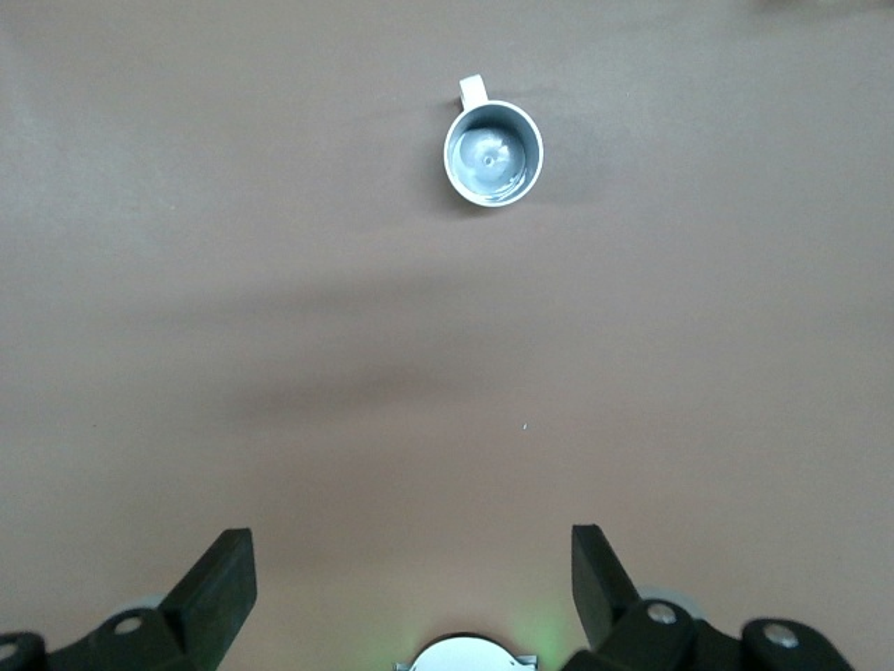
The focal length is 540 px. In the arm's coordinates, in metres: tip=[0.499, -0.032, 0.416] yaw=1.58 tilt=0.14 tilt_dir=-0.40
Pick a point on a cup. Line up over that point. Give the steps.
Cup: pixel (495, 143)
Spot straight below the gripper: (458, 296)
Gap right in the image ≈ 0.037 m
Gap up in the image ≈ 0.153 m
Image right, in the arm's axes = (cos(yaw), sin(yaw)) = (cos(1.58), sin(1.58)) = (-0.009, 1.000)
Image up, in the arm's axes = (-sin(yaw), cos(yaw)) = (-1.000, -0.009)
Move = gap right · image right + gap up · image up = 0.037 · (-0.009, 1.000) + 0.153 · (-1.000, -0.009) = (-0.153, 0.036) m
Target = tip + move = (0.499, -0.032) + (-0.153, 0.036) = (0.346, 0.004) m
Length of the move = √((-0.153)² + 0.036²) = 0.157 m
Lined up already (within 0.02 m)? 0.157 ≥ 0.02, so no
